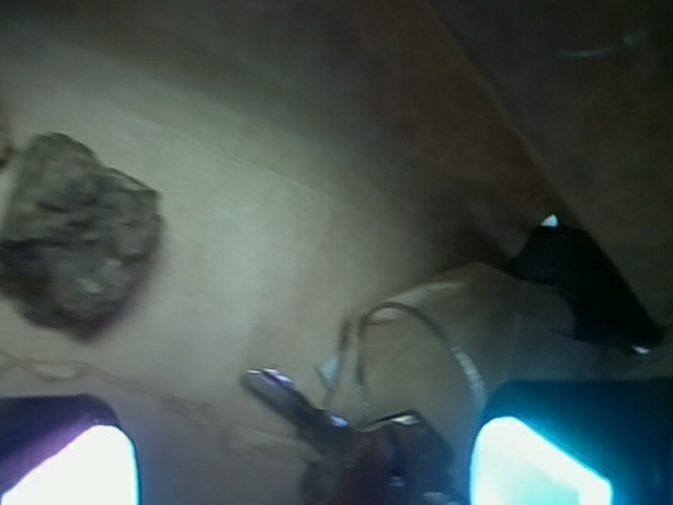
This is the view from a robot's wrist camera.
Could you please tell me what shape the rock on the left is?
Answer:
Irregular and roughly rounded
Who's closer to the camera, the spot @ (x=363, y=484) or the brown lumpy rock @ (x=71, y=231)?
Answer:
brown lumpy rock
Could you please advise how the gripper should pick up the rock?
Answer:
Close the fingers firmly around its sides and check that the grip is steady before lifting.
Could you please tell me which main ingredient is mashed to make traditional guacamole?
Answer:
Avocado
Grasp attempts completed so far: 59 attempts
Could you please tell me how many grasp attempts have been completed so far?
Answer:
So far, 59 grasp attempts have been completed.
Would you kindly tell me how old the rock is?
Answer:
I'm afraid I can't tell the rock's age from a photo.
